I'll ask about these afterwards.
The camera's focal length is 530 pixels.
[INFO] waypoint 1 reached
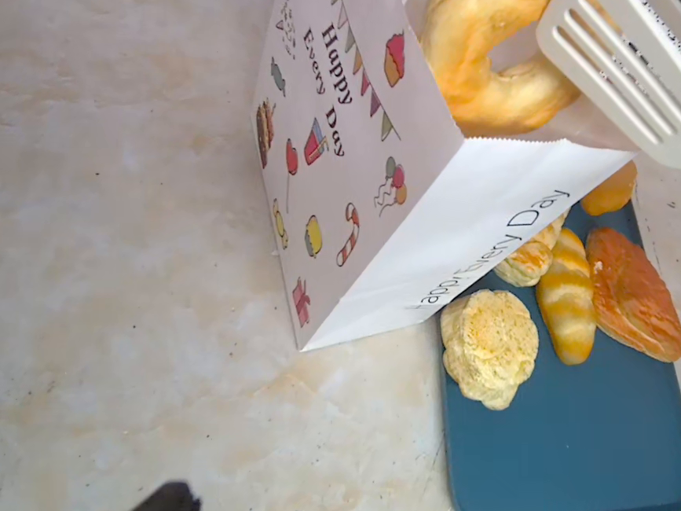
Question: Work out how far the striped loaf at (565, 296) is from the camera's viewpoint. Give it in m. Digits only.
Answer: 0.474

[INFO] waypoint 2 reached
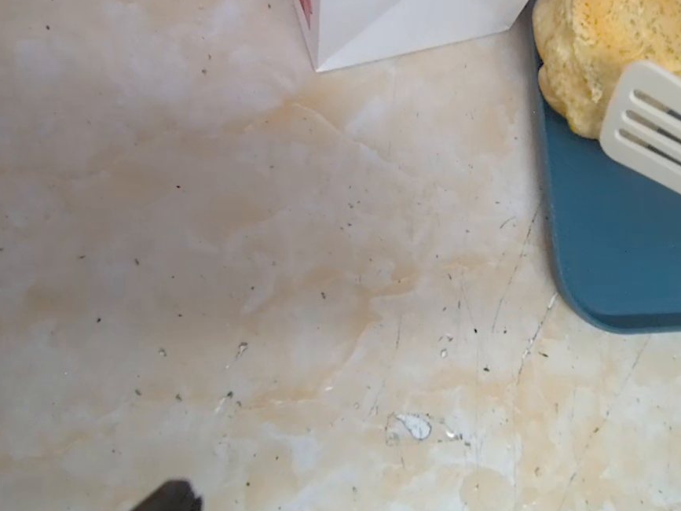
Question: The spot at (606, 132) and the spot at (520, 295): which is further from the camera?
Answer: spot at (520, 295)

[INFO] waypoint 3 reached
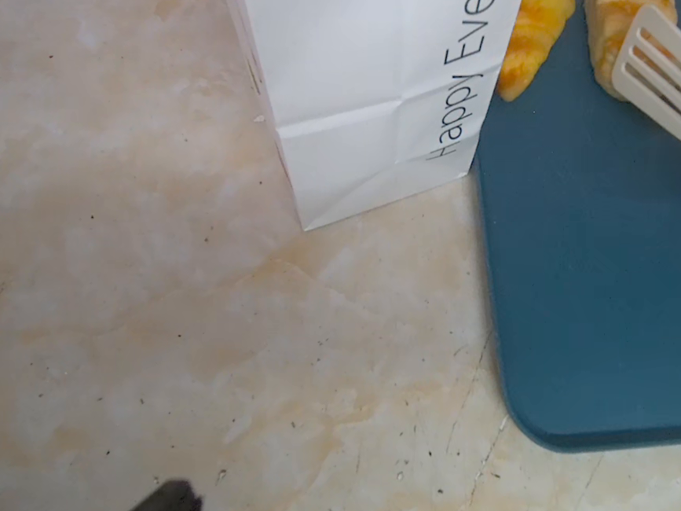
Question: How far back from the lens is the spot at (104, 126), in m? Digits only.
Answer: 0.371

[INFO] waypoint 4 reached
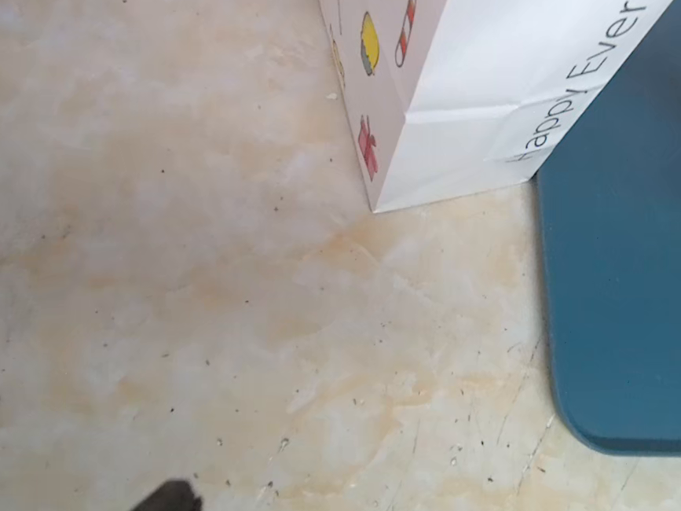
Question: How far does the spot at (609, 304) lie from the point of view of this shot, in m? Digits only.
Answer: 0.317

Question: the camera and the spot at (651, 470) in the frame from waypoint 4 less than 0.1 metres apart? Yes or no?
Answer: no

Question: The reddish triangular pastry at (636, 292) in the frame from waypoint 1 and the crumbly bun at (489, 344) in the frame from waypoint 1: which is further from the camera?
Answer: reddish triangular pastry

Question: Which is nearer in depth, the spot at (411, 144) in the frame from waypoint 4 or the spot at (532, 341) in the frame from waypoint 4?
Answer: spot at (411, 144) in the frame from waypoint 4

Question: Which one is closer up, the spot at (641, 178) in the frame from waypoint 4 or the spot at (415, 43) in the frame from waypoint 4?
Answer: spot at (415, 43) in the frame from waypoint 4

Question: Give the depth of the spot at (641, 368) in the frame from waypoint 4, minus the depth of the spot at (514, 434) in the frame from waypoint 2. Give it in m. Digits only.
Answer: 0.058

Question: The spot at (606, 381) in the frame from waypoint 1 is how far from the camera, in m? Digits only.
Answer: 0.492

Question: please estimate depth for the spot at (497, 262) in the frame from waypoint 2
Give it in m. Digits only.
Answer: 0.260

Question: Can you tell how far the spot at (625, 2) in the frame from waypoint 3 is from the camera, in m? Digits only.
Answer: 0.315

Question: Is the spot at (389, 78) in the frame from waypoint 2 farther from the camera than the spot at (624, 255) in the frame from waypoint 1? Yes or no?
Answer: no

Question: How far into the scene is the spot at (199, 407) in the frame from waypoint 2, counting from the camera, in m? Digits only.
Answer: 0.246

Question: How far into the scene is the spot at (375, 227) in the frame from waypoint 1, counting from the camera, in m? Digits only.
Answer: 0.279

